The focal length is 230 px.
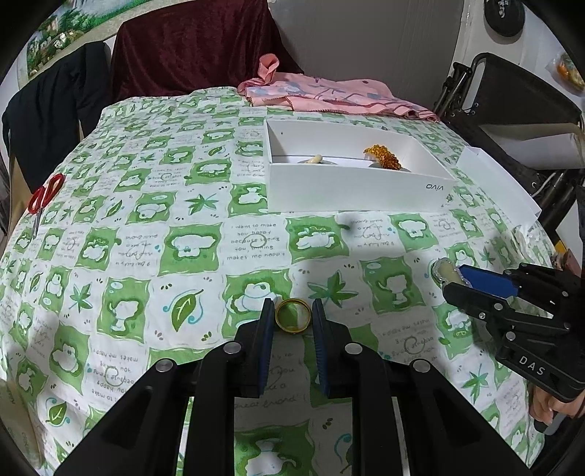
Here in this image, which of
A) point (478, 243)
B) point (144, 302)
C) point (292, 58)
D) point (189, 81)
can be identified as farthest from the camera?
point (292, 58)

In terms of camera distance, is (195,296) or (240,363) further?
(195,296)

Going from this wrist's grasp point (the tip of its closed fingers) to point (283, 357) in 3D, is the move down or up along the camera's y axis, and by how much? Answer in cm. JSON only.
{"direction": "down", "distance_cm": 2.4}

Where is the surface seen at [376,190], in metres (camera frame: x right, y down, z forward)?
(0.070, -0.050, 0.178)

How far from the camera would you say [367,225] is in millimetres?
183

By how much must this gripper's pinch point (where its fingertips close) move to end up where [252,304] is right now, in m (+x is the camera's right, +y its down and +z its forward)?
(-0.024, -0.002, 0.001)

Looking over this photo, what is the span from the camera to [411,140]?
0.761 feet

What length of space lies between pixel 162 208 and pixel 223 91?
0.414m

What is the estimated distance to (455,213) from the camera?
0.692 feet

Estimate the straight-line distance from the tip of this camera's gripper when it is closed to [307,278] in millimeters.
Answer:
24

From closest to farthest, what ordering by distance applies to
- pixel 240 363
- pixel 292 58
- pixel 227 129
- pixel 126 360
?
pixel 240 363, pixel 126 360, pixel 227 129, pixel 292 58

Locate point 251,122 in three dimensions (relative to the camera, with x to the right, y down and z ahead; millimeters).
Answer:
(-65, -193, 300)

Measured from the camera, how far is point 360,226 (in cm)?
18.2

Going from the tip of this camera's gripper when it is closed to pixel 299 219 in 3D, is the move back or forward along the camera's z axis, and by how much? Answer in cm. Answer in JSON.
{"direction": "forward", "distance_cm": 4.9}

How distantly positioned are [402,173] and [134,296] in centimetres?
22.4

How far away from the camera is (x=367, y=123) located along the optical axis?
0.352 metres

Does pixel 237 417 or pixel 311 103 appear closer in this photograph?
pixel 237 417

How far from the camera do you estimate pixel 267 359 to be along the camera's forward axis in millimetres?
81

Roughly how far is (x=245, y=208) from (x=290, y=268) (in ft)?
0.225

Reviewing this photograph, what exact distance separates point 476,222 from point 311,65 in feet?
2.412

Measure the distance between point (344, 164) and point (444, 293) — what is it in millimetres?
174

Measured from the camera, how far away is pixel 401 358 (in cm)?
11.5

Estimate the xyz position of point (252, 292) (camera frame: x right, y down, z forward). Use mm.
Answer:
(-26, 27, 136)

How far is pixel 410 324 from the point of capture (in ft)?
0.425

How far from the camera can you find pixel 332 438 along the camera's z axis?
0.084 meters

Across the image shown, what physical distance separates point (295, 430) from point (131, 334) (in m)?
0.111

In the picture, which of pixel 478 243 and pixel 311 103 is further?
pixel 311 103
